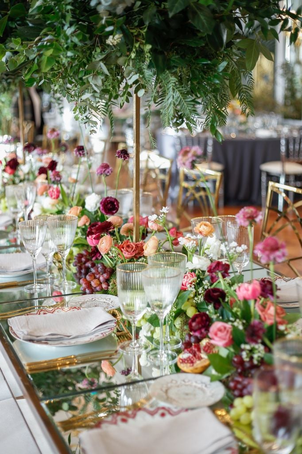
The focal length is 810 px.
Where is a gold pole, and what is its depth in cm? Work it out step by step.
Position in the image: (136, 166)
Edge pixels: (136, 94), (136, 240)
Apparent span = 240 - 94 = 146 px
Real span: about 42.4 cm
Distance from the camera = focal length * real span / apparent span = 810 * 42.4 / 146 = 235.2 cm
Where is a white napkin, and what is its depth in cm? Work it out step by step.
Position in the image: (61, 324)
Edge pixels: (13, 328), (114, 319)
Apparent span = sqrt((114 - 13)^2 + (328 - 319)^2) = 101 px
Real span: about 25.6 cm
Distance from the camera = focal length * real span / apparent span = 810 * 25.6 / 101 = 205.3 cm
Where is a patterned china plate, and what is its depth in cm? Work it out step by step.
Position in the image: (63, 341)
Edge pixels: (9, 326), (110, 333)
Apparent span = sqrt((110 - 9)^2 + (333 - 326)^2) = 101 px
Real span: about 24.6 cm
Distance from the camera = focal length * real span / apparent span = 810 * 24.6 / 101 = 197.3 cm
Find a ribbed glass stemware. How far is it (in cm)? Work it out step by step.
Position in the image: (172, 264)
Edge pixels: (168, 252), (169, 349)
Apparent span = sqrt((169 - 168)^2 + (349 - 252)^2) = 97 px
Real span: about 23.6 cm
Distance from the camera = focal length * real span / apparent span = 810 * 23.6 / 97 = 197.1 cm
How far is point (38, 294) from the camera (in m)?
2.389
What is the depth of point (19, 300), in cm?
233.9
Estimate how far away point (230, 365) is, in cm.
173.3
